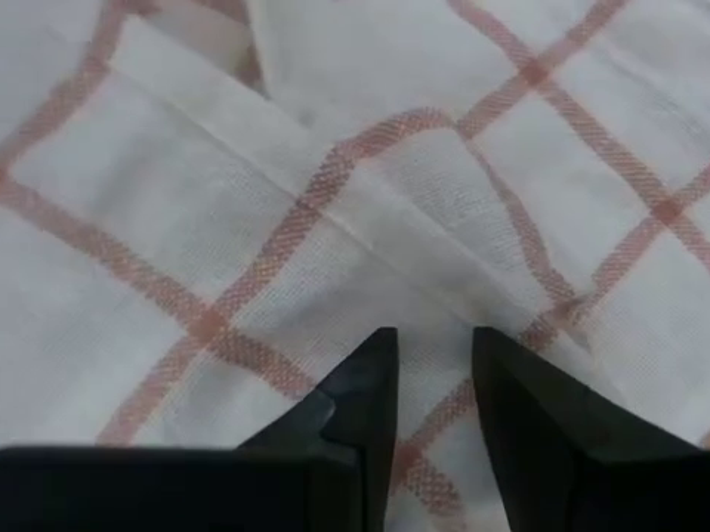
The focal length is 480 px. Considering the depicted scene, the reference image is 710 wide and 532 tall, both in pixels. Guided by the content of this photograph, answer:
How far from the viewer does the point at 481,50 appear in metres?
0.129

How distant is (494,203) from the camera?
0.118 metres

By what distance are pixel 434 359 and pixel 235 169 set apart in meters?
0.065

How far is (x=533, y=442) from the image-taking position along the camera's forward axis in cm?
7.4

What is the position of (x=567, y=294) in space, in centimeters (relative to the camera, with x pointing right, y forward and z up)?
(5.3, 11.6, -0.7)

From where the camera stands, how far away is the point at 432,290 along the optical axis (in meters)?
0.113

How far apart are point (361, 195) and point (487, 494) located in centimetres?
7.6

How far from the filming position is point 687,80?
0.127 m

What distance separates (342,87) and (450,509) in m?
0.107

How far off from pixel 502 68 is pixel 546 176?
0.107 ft

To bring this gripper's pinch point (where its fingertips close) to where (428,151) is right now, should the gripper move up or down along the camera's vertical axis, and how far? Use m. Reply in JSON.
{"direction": "up", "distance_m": 0.047}

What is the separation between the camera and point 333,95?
0.407ft

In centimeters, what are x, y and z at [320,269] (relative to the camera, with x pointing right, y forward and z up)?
(-0.8, 11.3, -0.1)

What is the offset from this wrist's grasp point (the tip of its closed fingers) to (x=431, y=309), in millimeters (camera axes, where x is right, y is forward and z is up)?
(-1, 6, 8)

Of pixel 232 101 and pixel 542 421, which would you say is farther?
pixel 232 101

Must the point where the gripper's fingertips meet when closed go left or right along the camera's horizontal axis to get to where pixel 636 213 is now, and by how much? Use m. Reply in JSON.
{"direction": "right", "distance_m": 0.056}

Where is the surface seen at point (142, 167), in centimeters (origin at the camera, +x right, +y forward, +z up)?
(-5.0, 11.7, 2.3)

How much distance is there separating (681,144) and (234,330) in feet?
0.422

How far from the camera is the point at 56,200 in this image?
0.386ft

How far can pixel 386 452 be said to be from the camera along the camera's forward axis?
0.081 metres

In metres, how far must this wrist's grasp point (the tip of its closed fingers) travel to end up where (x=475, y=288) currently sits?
0.017

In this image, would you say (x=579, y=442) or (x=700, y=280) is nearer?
(x=579, y=442)

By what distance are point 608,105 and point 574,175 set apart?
0.077ft

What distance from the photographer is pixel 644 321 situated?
0.119 metres
